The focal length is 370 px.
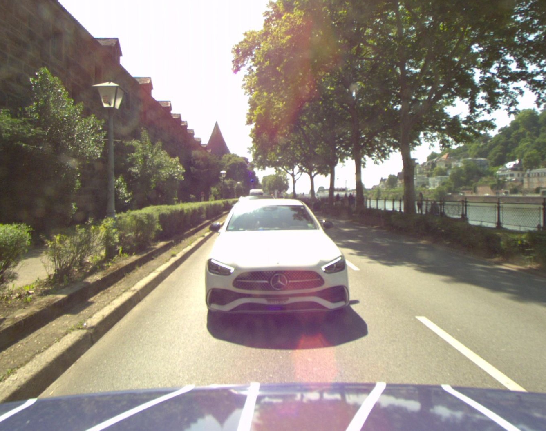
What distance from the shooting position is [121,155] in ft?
69.8

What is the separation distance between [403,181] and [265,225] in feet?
48.1

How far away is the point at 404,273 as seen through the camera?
8.06 metres

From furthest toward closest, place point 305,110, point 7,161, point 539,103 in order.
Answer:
point 305,110 > point 539,103 > point 7,161

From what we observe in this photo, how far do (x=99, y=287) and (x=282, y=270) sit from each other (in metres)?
2.84

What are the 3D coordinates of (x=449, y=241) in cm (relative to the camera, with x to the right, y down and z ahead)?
(545, 79, 1195)

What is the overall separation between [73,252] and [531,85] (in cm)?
2207

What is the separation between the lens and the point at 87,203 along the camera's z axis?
1693 cm

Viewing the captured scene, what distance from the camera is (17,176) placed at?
9.41 meters

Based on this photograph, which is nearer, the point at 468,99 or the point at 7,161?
the point at 7,161

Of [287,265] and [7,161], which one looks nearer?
[287,265]

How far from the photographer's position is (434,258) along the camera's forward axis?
10241mm

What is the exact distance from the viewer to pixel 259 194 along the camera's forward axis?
52.7 m

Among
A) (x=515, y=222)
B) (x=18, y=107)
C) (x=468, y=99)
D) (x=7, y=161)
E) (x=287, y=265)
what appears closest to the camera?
(x=287, y=265)

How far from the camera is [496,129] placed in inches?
1046

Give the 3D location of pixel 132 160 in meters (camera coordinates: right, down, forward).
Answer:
(-8.05, -3.13, 20.56)

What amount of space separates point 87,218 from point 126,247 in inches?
432

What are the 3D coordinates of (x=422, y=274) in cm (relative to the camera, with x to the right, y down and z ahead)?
(306, 121, 796)

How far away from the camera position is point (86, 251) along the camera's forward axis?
543 centimetres

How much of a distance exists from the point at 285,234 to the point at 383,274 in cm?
271

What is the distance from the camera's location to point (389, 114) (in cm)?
3047

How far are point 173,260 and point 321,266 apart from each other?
4.68m

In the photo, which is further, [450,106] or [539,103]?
[450,106]
